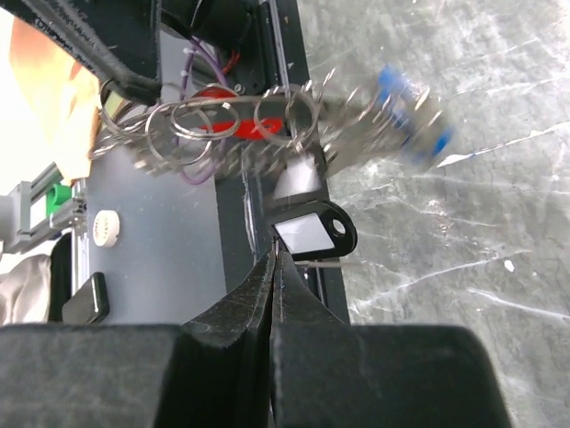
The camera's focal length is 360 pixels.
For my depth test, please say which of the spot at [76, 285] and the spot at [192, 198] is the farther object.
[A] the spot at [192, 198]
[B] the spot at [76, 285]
B

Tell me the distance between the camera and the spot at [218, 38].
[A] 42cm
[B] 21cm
A

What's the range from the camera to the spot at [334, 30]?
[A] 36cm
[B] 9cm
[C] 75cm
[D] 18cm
A

